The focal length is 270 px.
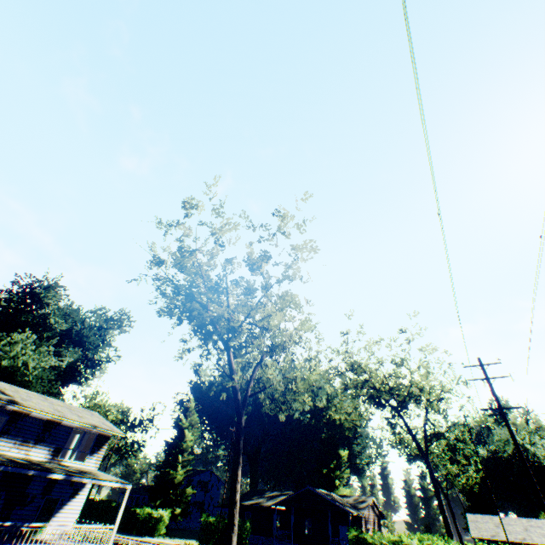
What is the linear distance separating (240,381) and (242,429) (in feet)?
31.3

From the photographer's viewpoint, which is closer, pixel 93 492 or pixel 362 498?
pixel 362 498

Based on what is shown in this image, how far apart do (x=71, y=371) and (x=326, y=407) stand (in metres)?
53.2

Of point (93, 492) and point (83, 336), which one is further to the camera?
point (93, 492)

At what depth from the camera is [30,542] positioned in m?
17.2

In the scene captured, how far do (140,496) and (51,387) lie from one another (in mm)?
46086

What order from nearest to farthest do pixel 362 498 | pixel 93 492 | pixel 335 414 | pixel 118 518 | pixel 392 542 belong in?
pixel 118 518, pixel 392 542, pixel 362 498, pixel 335 414, pixel 93 492

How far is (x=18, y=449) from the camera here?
19.7m

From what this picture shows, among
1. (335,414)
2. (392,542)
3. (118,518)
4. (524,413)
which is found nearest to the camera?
(118,518)

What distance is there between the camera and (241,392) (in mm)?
22266

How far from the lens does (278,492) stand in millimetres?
45469

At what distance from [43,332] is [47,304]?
3982mm

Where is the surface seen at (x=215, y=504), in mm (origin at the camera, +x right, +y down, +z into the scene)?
(-12865, 52717, 61906)

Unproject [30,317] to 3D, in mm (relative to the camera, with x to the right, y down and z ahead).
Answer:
(-34646, 6393, 38969)

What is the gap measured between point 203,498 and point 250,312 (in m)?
64.7

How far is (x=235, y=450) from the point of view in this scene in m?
16.7

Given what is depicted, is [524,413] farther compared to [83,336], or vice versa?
[524,413]

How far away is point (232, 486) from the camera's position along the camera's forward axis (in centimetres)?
1555

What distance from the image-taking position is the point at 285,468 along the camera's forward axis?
62.4 metres

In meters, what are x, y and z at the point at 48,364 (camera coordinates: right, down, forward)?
(-26.87, 11.00, 32.75)

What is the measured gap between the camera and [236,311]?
61.7 feet

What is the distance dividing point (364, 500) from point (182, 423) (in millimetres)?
30802

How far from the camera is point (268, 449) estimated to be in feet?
196
